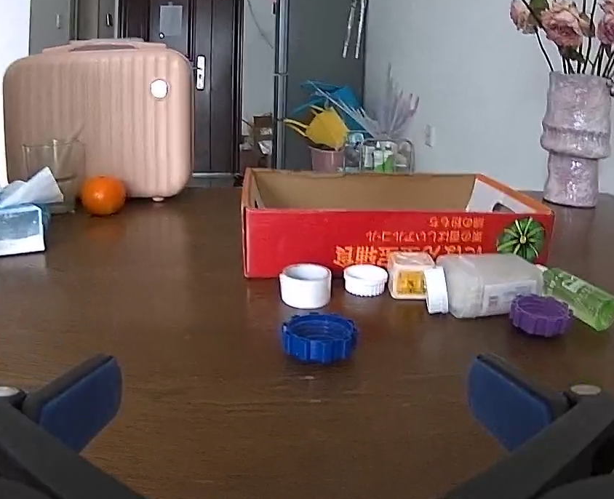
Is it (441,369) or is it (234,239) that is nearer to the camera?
(441,369)

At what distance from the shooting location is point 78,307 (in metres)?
0.444

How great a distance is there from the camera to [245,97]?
494.1 centimetres

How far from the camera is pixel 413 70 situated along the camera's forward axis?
95.44 inches

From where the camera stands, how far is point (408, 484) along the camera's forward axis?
256mm

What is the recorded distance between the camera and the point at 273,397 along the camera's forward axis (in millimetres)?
334

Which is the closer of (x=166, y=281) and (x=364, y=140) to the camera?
(x=166, y=281)

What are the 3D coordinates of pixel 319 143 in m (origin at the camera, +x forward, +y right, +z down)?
(3.042, 0.069, -0.598)

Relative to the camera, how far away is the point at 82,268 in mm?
533

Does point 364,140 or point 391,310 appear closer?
point 391,310

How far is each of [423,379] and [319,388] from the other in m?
0.072

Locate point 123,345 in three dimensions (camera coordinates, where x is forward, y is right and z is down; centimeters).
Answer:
(38.6, -13.6, 7.3)

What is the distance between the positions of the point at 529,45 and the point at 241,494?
1505mm

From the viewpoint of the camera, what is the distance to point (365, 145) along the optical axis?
2.383 metres

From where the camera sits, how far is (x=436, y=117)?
2166 mm

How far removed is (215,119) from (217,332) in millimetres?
4804

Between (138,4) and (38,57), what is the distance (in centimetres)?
446.2

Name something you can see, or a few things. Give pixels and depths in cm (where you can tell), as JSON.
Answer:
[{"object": "red cardboard box", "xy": [394, 230], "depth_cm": 52.1}, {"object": "white cup-shaped cap", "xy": [305, 286], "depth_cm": 46.0}, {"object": "flat white cap", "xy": [364, 279], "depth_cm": 50.2}, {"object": "small yellow box", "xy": [409, 283], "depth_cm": 48.4}, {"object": "blue ring cap", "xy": [320, 339]}, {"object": "purple ring cap", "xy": [540, 313]}]
